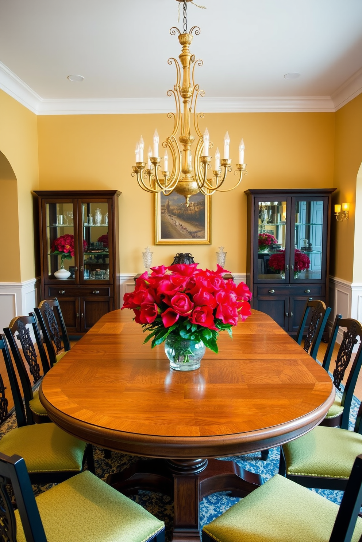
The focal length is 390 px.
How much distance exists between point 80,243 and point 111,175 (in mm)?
988

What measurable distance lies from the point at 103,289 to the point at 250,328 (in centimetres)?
254

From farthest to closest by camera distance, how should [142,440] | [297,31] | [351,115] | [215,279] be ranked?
1. [351,115]
2. [297,31]
3. [215,279]
4. [142,440]

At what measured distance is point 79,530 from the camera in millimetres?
1250

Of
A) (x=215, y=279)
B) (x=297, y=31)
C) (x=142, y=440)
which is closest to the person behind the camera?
(x=142, y=440)

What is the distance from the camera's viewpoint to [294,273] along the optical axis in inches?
185

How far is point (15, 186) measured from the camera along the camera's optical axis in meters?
4.39

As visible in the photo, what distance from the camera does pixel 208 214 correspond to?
16.2 ft

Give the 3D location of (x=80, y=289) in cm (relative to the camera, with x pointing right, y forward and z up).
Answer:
(-121, 473, -22)

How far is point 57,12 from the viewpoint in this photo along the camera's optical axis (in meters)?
2.87

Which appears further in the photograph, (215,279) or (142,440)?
(215,279)

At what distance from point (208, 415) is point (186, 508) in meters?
0.53

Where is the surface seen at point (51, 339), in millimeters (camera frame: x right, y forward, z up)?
(-868, 2613, -458)

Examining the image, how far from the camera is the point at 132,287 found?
16.6ft

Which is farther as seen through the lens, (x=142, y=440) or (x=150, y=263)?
(x=150, y=263)

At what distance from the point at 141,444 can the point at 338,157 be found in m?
4.54

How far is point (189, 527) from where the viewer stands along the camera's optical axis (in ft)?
5.25

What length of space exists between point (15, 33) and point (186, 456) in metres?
3.47

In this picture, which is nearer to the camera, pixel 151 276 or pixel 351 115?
pixel 151 276

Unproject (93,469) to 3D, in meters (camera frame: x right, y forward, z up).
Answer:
(-0.45, 2.01, -1.02)

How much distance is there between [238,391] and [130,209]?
3.76m

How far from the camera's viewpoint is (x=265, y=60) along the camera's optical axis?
3.73m

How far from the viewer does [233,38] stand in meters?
3.30
